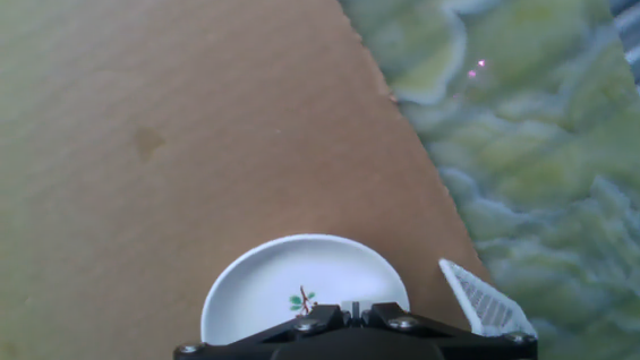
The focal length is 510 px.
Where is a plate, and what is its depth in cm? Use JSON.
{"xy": [308, 270], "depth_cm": 25.5}
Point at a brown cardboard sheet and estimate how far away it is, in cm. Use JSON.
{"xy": [207, 136], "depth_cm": 22.9}
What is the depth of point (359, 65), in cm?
23.0
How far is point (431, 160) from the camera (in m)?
0.26
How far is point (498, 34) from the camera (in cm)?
23.9
